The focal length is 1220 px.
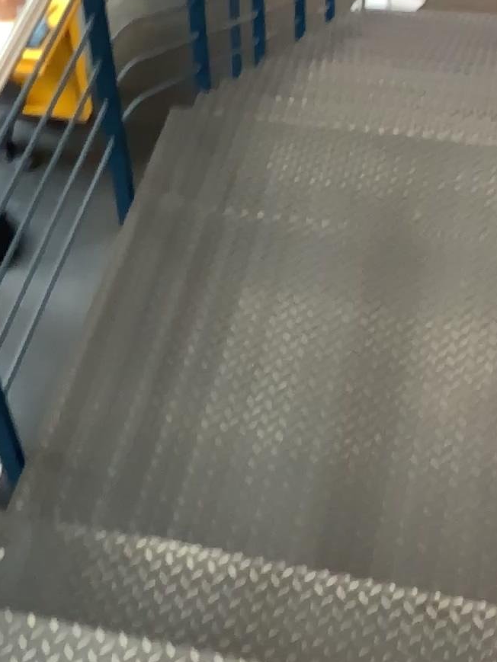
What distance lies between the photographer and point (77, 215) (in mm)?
3124

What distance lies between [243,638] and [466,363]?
3.23 ft

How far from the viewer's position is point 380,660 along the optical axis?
2.31m

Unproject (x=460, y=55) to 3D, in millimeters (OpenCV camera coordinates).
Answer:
(756, -987, 4400)

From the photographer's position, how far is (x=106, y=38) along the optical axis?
318cm

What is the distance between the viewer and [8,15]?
7.50ft

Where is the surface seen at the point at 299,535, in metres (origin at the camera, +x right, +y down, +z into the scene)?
(0.11, 0.44, 2.66)

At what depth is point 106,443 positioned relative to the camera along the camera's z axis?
2.83 metres

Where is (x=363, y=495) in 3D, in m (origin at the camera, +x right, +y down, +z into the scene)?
(0.25, 0.36, 2.74)

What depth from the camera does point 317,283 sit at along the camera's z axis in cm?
316

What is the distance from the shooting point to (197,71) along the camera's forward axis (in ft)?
12.9

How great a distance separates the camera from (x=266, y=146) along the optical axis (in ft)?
11.5

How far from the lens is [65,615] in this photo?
2316mm
